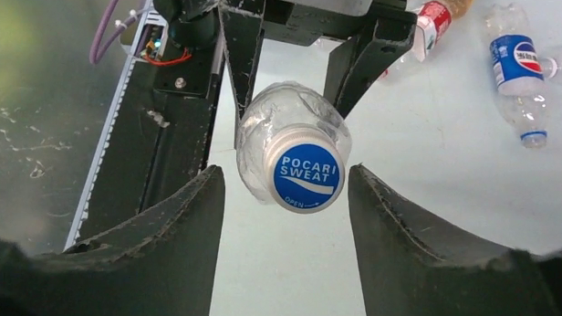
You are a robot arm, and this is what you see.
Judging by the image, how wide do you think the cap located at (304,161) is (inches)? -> Around 1.1 in across.
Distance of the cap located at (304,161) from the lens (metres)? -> 0.139 m.
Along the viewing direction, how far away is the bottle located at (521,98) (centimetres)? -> 54.2 cm or so.
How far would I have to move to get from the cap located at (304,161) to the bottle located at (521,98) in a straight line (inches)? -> It's about 20.3 in.
